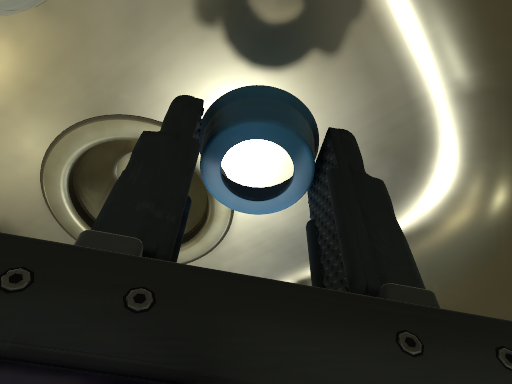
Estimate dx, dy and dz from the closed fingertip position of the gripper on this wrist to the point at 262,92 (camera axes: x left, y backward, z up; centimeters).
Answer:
(-0.1, 1.2, 1.7)

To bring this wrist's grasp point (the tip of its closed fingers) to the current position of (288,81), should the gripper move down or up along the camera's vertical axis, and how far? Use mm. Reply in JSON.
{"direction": "up", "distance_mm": 37}

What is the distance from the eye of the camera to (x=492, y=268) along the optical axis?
21.9 centimetres

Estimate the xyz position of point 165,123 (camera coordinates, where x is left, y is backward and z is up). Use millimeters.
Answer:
(28, -124, 21)

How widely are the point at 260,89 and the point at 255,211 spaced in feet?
0.145

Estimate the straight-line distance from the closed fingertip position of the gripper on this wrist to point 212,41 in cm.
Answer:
6.7

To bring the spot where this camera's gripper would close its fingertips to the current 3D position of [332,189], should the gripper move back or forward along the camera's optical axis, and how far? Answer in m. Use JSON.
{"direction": "back", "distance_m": 0.035}

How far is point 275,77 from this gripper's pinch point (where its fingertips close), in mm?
60

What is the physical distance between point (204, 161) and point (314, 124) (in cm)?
4.3

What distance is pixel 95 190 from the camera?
0.262m

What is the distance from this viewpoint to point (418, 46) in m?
0.185

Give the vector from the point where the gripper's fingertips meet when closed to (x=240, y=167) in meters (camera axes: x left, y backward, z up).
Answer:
(0.010, -0.078, -0.004)

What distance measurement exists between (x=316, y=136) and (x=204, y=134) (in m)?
0.042

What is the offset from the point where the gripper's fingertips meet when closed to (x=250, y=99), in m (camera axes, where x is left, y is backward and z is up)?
(0.003, 0.014, 0.014)

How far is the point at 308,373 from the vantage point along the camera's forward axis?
5.7cm

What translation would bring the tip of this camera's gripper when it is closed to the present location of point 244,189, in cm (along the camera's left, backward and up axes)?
(0.6, -1.0, -1.7)

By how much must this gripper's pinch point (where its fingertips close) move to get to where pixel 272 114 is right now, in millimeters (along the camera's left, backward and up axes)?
(-4, 21, 8)

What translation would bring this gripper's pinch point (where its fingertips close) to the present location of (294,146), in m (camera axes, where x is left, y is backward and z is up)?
(-0.012, 0.019, -0.003)

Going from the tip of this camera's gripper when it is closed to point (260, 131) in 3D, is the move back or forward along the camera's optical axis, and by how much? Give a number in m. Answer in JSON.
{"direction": "back", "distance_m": 0.022}

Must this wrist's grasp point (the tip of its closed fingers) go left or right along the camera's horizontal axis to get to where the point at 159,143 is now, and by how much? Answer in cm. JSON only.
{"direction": "left", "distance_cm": 2.8}
